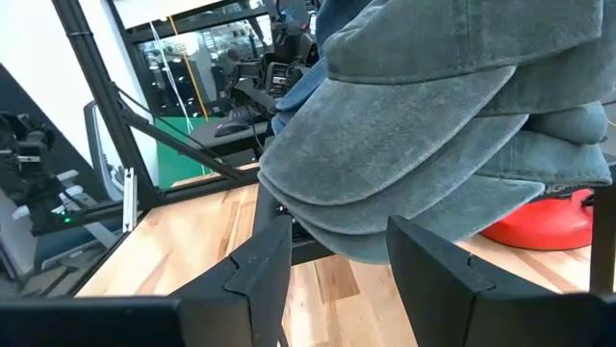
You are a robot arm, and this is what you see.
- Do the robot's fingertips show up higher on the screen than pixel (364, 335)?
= yes
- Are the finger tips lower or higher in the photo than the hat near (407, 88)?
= lower
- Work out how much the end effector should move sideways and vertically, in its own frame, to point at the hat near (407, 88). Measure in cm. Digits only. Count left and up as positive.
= (-4.4, 3.8)
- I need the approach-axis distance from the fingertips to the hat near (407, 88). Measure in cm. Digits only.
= 9.2
